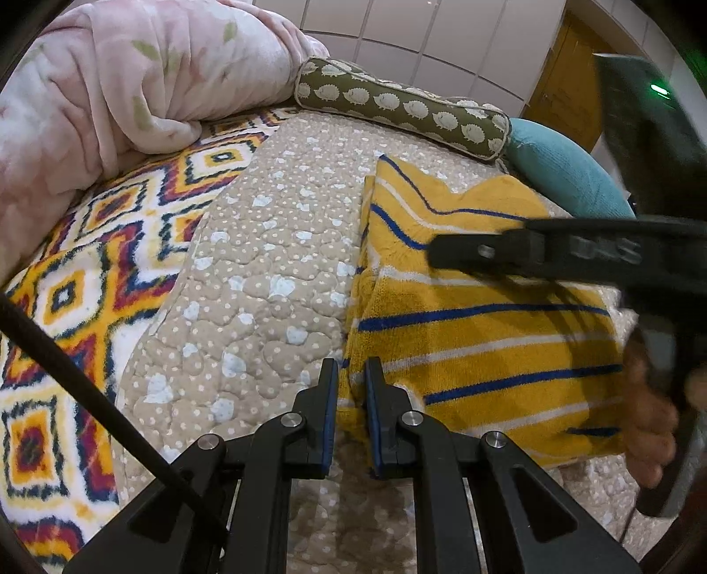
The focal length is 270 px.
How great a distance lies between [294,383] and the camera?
13.2 cm

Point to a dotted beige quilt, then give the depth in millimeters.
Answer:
(265, 274), 170 millimeters

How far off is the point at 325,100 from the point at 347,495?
522 millimetres

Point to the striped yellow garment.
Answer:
[477, 345]

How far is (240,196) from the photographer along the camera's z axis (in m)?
0.215

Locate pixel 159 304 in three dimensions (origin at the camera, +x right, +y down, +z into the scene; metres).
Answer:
(-0.121, 0.005, 0.140)

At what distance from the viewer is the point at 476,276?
0.135 meters

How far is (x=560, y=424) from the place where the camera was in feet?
0.305

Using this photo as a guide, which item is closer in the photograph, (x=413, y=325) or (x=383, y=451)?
(x=383, y=451)

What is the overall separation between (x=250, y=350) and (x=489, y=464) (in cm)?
12.3

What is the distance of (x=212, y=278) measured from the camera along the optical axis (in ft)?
0.516

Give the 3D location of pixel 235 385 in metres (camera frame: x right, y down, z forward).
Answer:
(-0.059, 0.045, 0.123)

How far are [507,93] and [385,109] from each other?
1.808 m

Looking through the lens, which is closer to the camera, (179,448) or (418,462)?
(418,462)

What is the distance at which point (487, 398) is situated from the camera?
104 mm

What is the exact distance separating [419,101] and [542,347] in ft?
1.432

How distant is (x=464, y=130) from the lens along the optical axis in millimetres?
370

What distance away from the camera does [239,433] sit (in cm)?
11.0

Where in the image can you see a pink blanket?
[110,102]

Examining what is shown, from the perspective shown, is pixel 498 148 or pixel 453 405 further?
pixel 498 148
